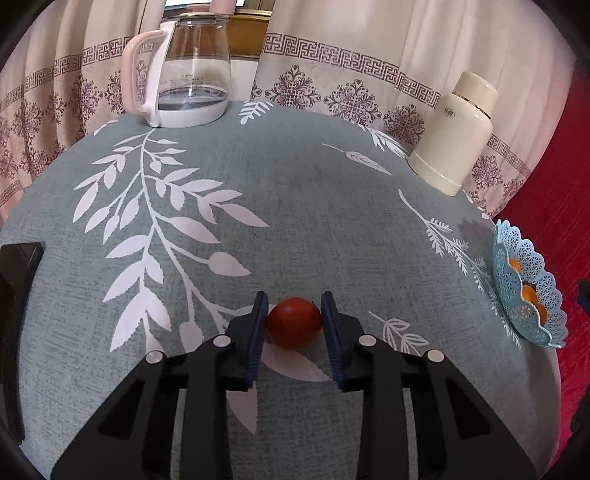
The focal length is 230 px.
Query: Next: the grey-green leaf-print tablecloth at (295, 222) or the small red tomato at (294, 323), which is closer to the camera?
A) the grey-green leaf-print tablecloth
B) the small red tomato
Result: B)
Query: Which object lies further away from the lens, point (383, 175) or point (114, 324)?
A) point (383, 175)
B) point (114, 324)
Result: A)
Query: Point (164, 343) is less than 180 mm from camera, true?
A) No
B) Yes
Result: B)
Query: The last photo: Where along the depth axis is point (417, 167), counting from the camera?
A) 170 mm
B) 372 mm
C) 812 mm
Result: B)
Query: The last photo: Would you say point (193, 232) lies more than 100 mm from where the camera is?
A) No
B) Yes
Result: B)
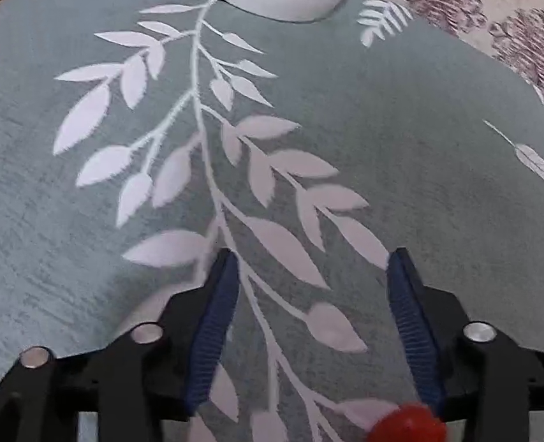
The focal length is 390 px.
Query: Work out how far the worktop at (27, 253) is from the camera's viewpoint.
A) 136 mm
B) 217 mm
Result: A)
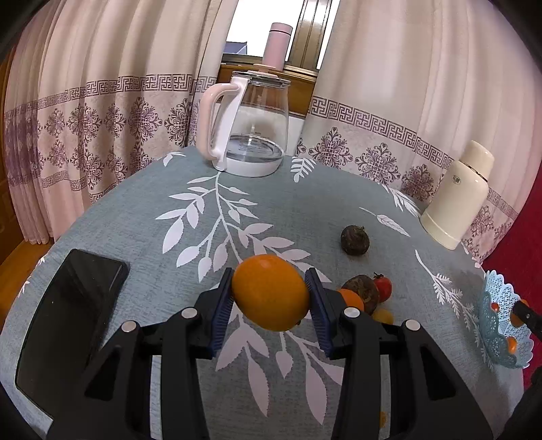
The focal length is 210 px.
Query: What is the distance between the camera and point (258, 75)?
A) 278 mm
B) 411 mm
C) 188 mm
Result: A)
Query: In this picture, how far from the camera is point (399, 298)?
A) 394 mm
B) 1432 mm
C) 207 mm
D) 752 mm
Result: C)
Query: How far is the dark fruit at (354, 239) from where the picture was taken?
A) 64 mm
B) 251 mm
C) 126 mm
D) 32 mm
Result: B)
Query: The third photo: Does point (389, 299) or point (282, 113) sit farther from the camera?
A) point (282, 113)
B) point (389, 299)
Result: A)
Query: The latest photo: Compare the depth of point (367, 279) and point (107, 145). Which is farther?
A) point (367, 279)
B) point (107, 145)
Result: B)
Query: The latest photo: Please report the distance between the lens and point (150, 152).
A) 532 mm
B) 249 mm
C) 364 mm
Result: A)
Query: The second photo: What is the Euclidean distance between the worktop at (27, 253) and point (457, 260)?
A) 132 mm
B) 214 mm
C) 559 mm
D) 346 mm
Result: B)
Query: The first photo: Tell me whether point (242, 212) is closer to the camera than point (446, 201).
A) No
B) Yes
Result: B)
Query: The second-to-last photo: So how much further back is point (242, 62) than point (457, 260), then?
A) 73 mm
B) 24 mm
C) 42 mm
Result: C)
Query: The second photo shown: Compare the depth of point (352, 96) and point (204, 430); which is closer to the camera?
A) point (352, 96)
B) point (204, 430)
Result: B)
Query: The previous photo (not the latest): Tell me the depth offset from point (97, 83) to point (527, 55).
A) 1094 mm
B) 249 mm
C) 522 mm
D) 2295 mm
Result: B)
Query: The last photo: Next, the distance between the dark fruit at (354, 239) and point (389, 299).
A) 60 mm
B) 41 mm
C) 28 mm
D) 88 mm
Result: D)
